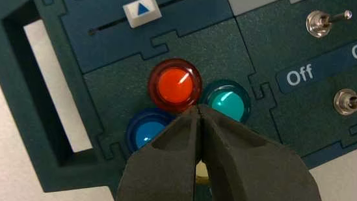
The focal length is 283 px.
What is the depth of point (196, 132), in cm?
10.4
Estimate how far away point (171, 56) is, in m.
0.173
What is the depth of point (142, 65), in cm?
17.2
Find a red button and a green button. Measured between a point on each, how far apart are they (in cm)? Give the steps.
Red button: at (174, 84), depth: about 16.5 cm
Green button: at (227, 101), depth: about 16.8 cm
Gap in the image plane: about 3.3 cm
Depth gap = 16.8 - 16.5 = 0.3 cm
Straight-line distance = sqrt(gap in the image plane^2 + depth gap^2) = sqrt(3.3^2 + 0.3^2) = 3.3 cm
